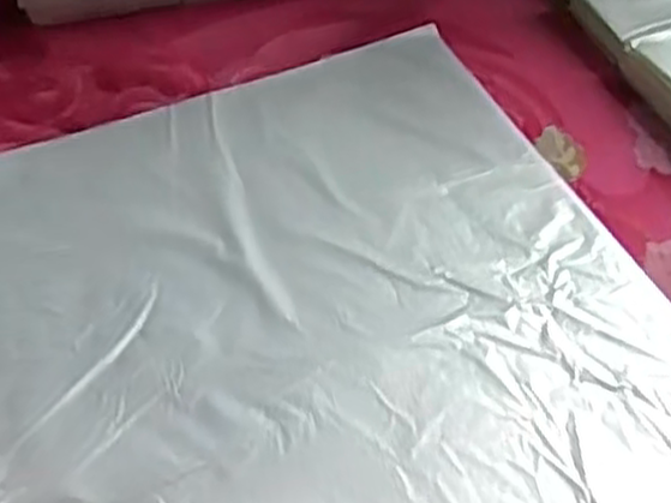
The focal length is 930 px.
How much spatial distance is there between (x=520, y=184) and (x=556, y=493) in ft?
0.557

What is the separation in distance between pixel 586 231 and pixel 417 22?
17.8 cm

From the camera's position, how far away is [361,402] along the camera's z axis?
0.408 meters

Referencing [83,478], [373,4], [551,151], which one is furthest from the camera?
[373,4]

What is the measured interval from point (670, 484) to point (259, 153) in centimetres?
25.6

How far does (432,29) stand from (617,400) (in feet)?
0.837

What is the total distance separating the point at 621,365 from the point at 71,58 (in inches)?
13.22

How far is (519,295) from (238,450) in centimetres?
14.9

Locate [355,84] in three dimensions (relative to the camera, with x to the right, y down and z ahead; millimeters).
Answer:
(12, -96, 531)

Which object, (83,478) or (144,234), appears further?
(144,234)

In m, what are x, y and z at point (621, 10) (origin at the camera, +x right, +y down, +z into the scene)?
(0.172, -0.145, 0.540)

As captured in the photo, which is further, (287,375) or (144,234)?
(144,234)

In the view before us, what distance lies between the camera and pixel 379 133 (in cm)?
50.2

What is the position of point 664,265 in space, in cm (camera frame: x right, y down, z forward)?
(16.5, 0.8, 45.5)

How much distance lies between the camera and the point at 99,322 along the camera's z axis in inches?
16.84

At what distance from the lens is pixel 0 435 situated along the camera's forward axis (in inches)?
15.48

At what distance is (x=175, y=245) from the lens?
18.05 inches

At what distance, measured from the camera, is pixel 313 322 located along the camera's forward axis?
0.430 m

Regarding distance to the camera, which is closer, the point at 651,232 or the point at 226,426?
the point at 226,426

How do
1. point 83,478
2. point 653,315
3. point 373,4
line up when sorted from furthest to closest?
point 373,4 > point 653,315 > point 83,478

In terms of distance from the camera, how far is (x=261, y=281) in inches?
17.53

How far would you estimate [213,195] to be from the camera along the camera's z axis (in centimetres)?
47.7

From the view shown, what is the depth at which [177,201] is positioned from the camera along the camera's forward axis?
476 mm
